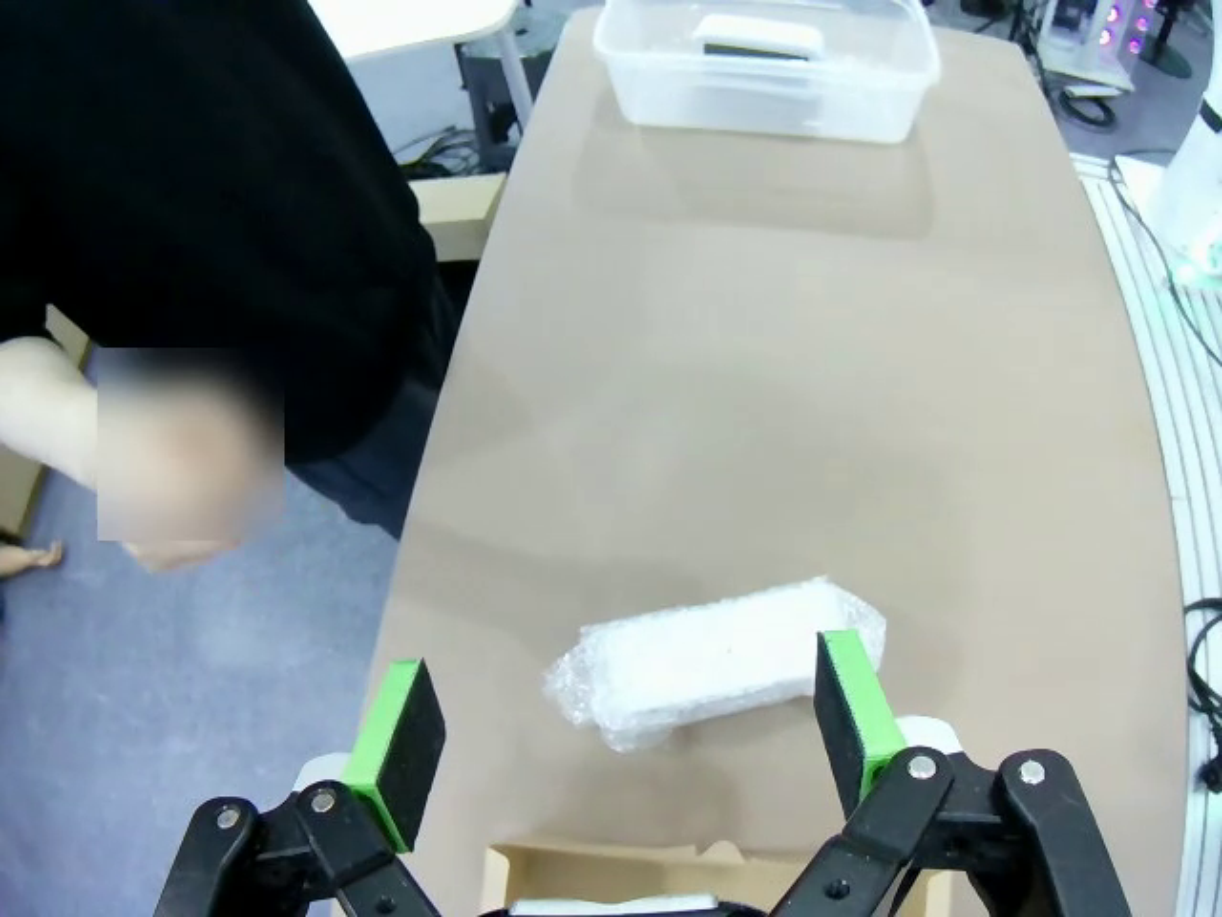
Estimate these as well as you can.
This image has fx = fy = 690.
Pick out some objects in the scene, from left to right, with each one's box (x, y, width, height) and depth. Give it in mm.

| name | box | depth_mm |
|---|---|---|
| cardboard box | [411, 174, 93, 88] | 1551 |
| cardboard box | [479, 839, 472, 78] | 386 |
| bubble-wrapped white package | [544, 577, 342, 174] | 357 |
| clear plastic container | [594, 0, 347, 143] | 524 |

